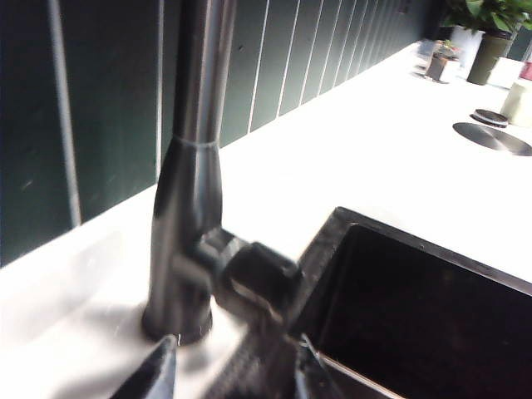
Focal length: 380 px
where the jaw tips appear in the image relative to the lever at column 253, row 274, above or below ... below
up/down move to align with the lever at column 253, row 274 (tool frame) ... 2 inches down
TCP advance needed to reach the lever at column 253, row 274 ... 4 inches
